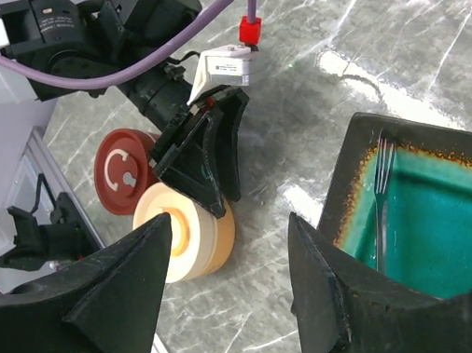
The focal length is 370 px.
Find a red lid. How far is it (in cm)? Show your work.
Location: (123, 176)
Endpoints: (125, 128), (125, 214)
Span in pixels = 214 - 128 = 86 px
Real span ≈ 11.2 cm
Distance from the camera = focal length × real span / span in pixels = 370 × 11.2 / 86 = 48.2 cm
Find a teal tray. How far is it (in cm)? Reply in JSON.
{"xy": [461, 193], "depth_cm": 29.3}
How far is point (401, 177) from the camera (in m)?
0.321
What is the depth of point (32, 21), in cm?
30.8
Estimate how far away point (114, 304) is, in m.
0.085
